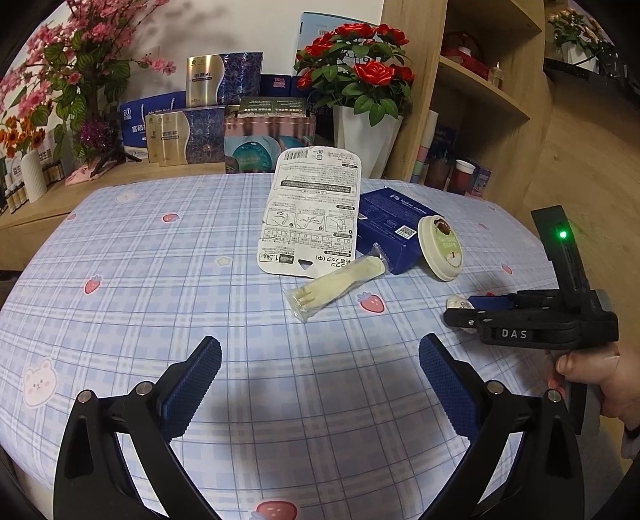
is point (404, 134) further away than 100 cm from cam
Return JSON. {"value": false}
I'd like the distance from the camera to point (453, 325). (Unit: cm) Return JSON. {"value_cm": 21.9}
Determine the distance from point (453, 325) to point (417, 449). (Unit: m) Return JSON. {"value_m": 0.131}
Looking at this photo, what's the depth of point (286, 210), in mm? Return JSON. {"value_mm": 279}
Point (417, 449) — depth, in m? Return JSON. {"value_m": 0.133}
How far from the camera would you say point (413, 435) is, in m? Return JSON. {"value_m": 0.142}
